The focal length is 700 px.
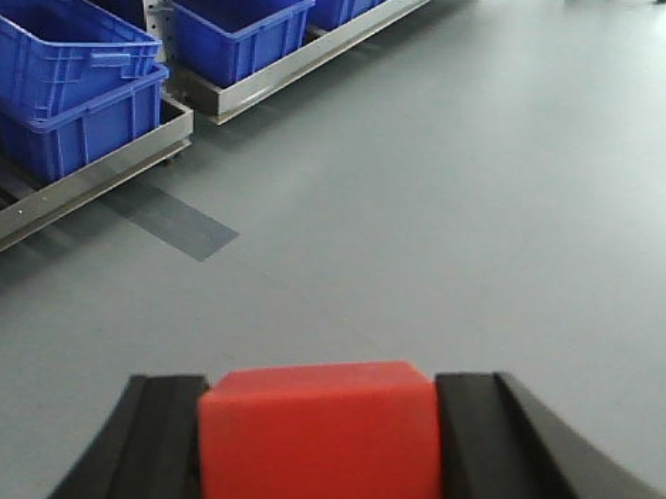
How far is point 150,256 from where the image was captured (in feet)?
5.38

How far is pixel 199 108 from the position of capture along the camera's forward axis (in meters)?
1.87

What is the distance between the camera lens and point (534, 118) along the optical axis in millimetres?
2189

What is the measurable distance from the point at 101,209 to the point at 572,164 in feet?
4.21

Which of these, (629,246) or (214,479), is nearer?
(214,479)

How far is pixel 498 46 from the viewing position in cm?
260.6

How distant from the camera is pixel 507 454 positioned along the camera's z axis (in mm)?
95

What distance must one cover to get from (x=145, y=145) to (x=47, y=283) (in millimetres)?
386

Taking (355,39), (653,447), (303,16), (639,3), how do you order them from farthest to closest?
(639,3), (355,39), (303,16), (653,447)

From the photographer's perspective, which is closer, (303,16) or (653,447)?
(653,447)

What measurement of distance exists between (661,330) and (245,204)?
39.45 inches

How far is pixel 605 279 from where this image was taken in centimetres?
161.8

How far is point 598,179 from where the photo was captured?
1934mm

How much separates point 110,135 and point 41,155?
0.17 meters

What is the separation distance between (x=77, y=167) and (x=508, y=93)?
143.1 cm

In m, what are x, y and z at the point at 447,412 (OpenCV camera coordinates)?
(0.016, 0.023, 0.101)

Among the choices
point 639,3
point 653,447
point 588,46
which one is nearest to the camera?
point 653,447

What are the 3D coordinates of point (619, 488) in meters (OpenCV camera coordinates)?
(0.033, 0.028, 0.084)

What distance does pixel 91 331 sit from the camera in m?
1.45

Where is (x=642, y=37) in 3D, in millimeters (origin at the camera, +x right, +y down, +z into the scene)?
(1167, -803, 2682)

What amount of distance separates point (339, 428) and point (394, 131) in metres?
2.05

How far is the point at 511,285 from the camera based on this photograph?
5.219ft
